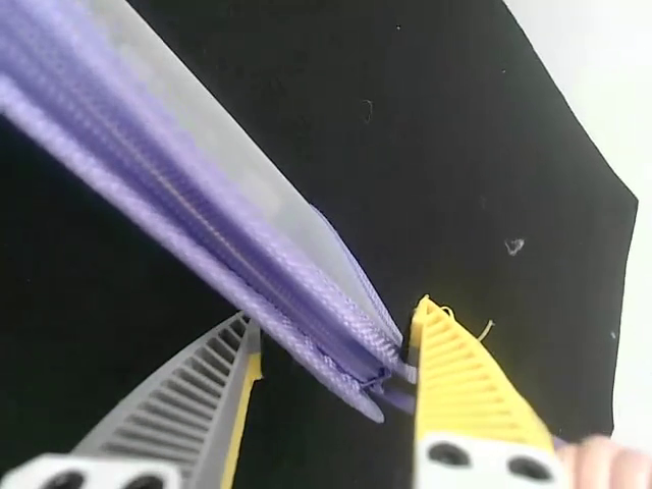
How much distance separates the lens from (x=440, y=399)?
0.295 feet

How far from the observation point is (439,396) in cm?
9.1
